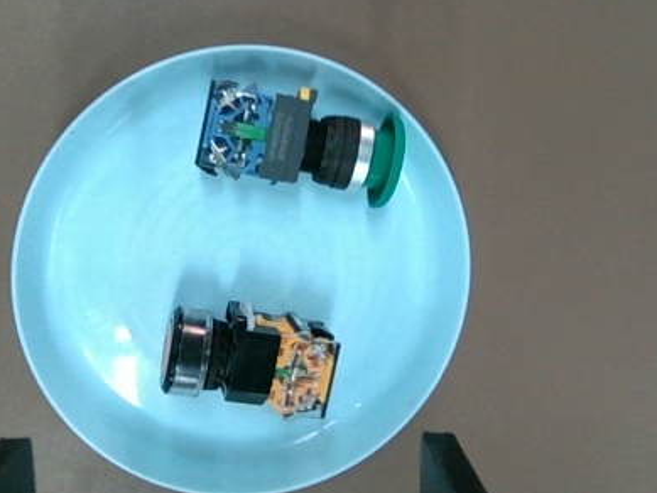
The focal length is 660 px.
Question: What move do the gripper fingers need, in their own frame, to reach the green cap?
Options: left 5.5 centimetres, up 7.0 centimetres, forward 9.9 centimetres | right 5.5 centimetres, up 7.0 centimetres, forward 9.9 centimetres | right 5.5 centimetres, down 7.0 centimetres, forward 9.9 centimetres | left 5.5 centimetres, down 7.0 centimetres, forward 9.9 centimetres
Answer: right 5.5 centimetres, up 7.0 centimetres, forward 9.9 centimetres

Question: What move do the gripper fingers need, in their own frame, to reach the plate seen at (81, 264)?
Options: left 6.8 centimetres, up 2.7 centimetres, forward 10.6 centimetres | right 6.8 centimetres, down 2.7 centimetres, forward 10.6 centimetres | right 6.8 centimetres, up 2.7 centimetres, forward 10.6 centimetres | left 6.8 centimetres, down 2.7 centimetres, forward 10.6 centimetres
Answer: left 6.8 centimetres, up 2.7 centimetres, forward 10.6 centimetres

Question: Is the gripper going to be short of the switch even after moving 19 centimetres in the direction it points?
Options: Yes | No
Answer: No

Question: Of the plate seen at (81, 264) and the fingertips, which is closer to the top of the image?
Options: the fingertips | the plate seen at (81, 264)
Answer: the plate seen at (81, 264)

